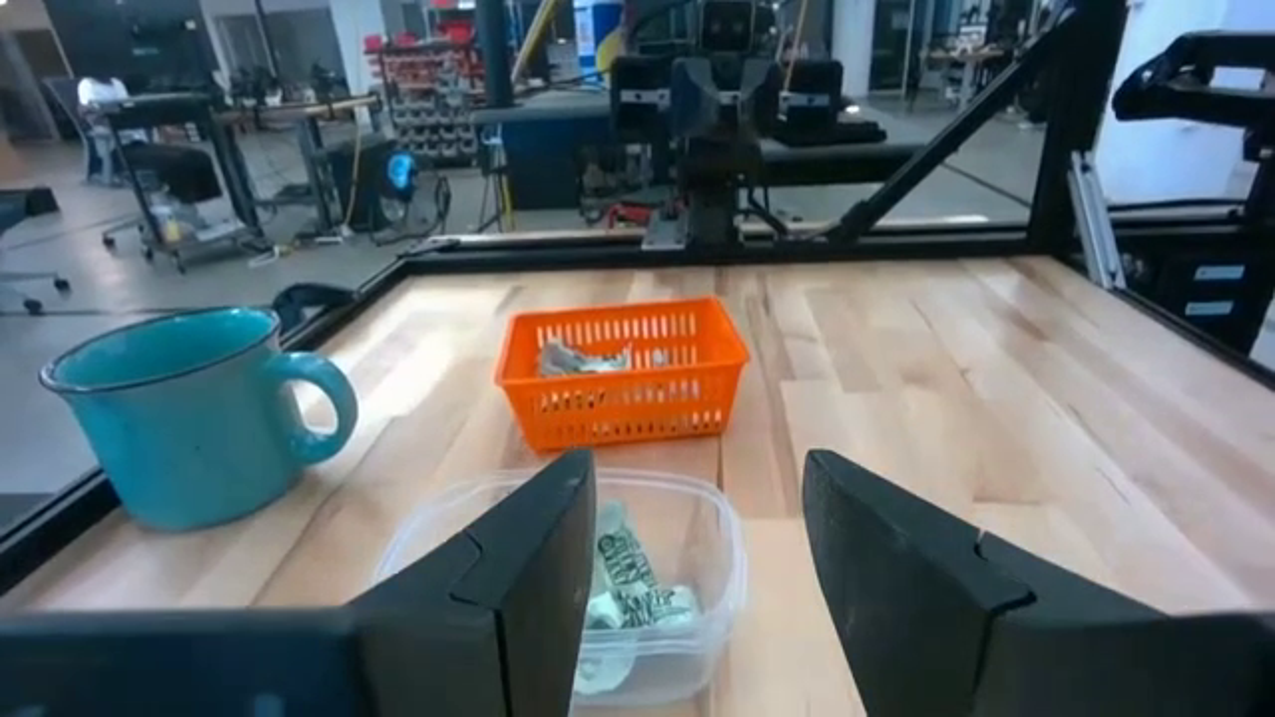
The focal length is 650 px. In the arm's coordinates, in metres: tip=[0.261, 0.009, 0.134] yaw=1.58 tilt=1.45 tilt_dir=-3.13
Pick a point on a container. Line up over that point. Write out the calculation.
Container: at (684, 520)
Going straight down, the gripper lands: below the picture
Error right in the picture ≈ 0.001 m
Error up in the picture ≈ 0.136 m
Picture right, in the arm's axes = (cos(yaw), sin(yaw)) = (cos(1.58), sin(1.58)) = (-0.009, 1.000)
Picture up, in the arm's axes = (-sin(yaw), cos(yaw)) = (-1.000, -0.009)
Move = error right × picture right + error up × picture up = 0.001 × (-0.009, 1.000) + 0.136 × (-1.000, -0.009) = (-0.136, 0.000) m
Goal = tip + move = (0.261, 0.009) + (-0.136, 0.000) = (0.125, 0.009) m
Distance to move = √((-0.136)² + 0.000²) = 0.136 m
Lined up already (within 0.02 m)? 0.136 ≥ 0.02, so no
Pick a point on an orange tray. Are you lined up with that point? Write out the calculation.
Orange tray: at (670, 407)
Going straight down, the gripper lands: below the picture
Error right in the picture ≈ -0.001 m
Error up in the picture ≈ 0.204 m
Picture right, in the arm's axes = (cos(yaw), sin(yaw)) = (cos(1.58), sin(1.58)) = (-0.009, 1.000)
Picture up, in the arm's axes = (-sin(yaw), cos(yaw)) = (-1.000, -0.009)
Move = error right × picture right + error up × picture up = -0.001 × (-0.009, 1.000) + 0.204 × (-1.000, -0.009) = (-0.204, -0.003) m
Goal = tip + move = (0.261, 0.009) + (-0.204, -0.003) = (0.057, 0.006) m
Distance to move = √((-0.204)² + (-0.003)²) = 0.204 m
Lined up (within 0.02 m)? 0.204 ≥ 0.02, so no
